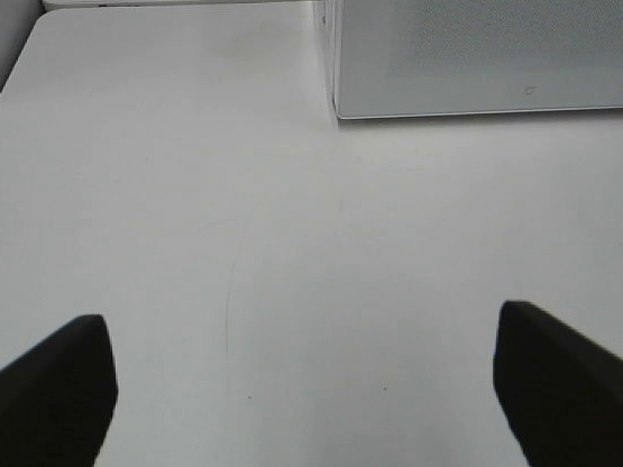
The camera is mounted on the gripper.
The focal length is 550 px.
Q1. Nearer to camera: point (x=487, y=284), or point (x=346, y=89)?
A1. point (x=487, y=284)

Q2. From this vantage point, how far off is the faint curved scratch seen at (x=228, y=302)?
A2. ~414mm

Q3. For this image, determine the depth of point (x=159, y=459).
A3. ~342mm

